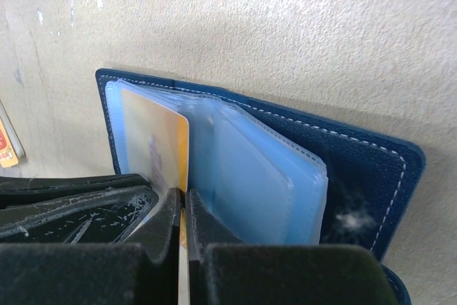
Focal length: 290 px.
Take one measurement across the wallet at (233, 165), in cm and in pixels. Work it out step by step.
Real size ≈ 15.0 cm
Edges: (107, 129), (403, 214)
Apparent size = √((403 − 107)² + (214 − 129)²) = 308 px
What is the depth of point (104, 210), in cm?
14.0
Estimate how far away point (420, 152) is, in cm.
8.5
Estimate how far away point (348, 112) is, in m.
0.095
